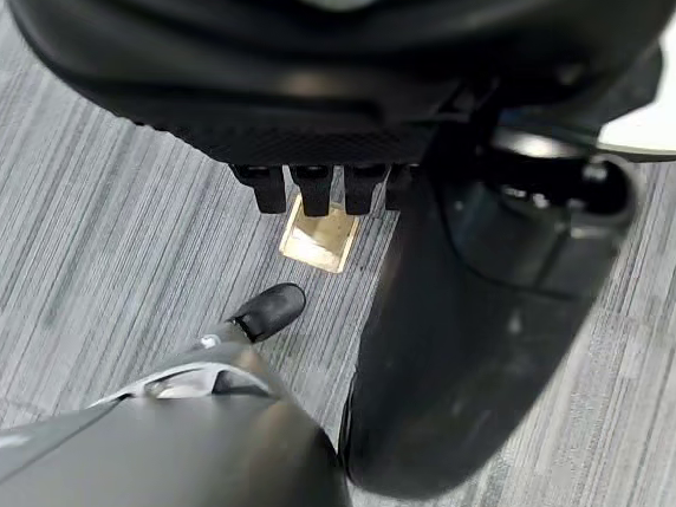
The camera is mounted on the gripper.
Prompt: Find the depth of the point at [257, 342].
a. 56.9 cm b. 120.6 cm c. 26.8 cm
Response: a.

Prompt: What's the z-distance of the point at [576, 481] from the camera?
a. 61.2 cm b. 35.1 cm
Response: a.

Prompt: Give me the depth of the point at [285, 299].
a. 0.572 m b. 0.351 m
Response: a.

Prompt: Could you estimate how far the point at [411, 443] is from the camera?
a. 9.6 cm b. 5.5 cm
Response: b.

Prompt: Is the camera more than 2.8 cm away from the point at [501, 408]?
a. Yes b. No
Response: a.

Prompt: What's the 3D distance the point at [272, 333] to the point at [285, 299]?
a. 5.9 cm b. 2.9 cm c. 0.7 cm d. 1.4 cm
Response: a.

